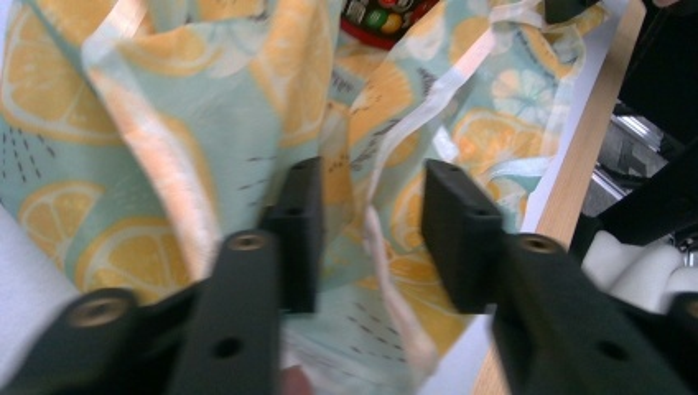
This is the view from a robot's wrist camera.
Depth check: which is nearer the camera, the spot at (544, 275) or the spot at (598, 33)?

the spot at (544, 275)

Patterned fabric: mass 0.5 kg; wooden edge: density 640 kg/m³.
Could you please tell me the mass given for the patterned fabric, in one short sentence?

The patterned fabric's mass is given as 0.5 kg.

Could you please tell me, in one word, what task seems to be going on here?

Folding

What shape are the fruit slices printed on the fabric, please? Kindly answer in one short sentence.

The printed fruit slices are mostly round.

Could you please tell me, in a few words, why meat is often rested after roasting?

To keep it juicy

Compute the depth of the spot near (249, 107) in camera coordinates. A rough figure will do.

0.09 meters

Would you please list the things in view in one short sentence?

There is a fruit-patterned fabric item with pale strips, a red object with colourful dots, a white surface with a wooden edge, and a dark two-jawed gripper.

